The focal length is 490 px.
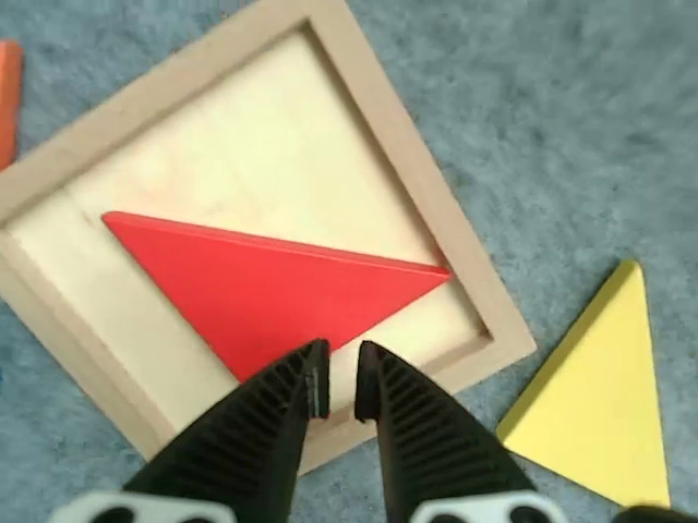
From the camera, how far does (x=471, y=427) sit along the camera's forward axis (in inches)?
3.66

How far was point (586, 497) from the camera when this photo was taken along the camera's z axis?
0.562 feet

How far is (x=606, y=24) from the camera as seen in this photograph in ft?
0.424

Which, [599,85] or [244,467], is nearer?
[244,467]

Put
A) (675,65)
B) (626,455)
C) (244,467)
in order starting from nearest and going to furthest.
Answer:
1. (244,467)
2. (675,65)
3. (626,455)

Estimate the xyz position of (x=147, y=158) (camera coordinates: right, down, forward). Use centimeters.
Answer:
(-5.8, -2.8, 13.4)

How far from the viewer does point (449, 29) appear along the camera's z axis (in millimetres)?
129

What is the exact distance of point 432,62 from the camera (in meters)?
0.131

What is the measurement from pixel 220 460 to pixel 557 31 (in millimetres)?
129

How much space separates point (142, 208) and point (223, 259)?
0.088 ft

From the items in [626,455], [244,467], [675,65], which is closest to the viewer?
[244,467]

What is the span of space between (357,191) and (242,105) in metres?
0.038

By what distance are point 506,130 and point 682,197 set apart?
0.056m

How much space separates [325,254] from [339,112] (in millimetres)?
38

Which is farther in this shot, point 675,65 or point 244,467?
point 675,65

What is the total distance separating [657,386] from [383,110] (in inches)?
4.89

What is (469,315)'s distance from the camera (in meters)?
0.149

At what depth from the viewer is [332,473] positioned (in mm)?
167

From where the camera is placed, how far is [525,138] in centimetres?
13.7

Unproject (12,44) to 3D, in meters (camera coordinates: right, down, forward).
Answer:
(-0.088, -0.055, 0.123)

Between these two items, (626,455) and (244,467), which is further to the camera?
(626,455)

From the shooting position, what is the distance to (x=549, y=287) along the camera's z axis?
0.149 m

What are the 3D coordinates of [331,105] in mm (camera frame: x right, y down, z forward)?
(-8, -42, 130)
